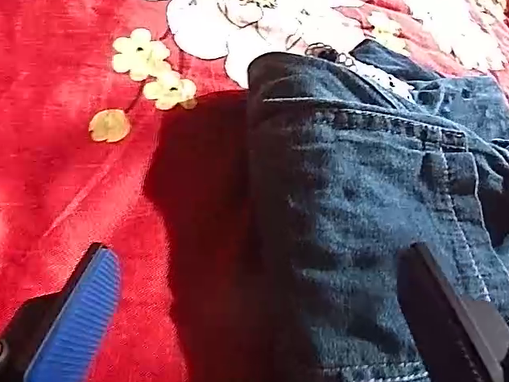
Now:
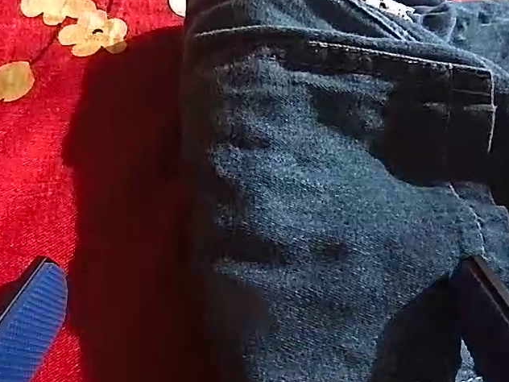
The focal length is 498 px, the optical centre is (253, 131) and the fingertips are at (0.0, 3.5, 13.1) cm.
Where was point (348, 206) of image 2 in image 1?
[379, 228]
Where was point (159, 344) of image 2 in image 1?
[237, 324]
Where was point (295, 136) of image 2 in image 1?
[343, 176]
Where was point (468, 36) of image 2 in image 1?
[452, 109]
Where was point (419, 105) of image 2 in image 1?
[424, 153]
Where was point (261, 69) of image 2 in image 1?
[316, 131]
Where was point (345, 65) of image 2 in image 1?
[372, 126]
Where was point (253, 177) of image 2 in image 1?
[313, 207]
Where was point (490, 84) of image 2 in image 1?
[465, 141]
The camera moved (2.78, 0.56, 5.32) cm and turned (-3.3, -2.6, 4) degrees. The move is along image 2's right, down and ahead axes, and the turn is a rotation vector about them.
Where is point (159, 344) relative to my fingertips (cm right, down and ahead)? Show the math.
In image 1: (237, 324)
Lens distortion: significant, but it mostly cancels in the depth
With the camera's turn undone = (237, 324) rotated by (3.3, 2.6, -4) degrees = (272, 292)
Parallax in x = 272 - 159 = 113 px
Pixels from centre = 272 - 253 = 19 px
Depth = (focal length * move right - pixels from centre * move ahead) / parallax = (498 * 2.78 - 19 * 5.32) / 113 = (1384.44 - 101.08) / 113 = 1283.36 / 113 = 11.4 cm
Right of the camera: about -2.3 cm
Down from the camera: about 5.3 cm
From the fingertips = (right, down, depth) - fingertips = (-2.3, 5.3, 11.4) - (0.0, 3.5, 13.1) = (-2.3, 1.8, -1.7) cm
Between the fingers? maybe
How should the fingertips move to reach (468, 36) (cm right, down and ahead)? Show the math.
In image 1: (452, 109)
Lens distortion: too large to triangulate
Estimated depth: about 20.0 cm
Right of the camera: about 9.3 cm
Down from the camera: about -4.1 cm
From the fingertips = (right, down, depth) - fingertips = (9.3, -4.1, 20.0) - (0.0, 3.5, 13.1) = (9.3, -7.6, 6.9) cm
Between the fingers? no
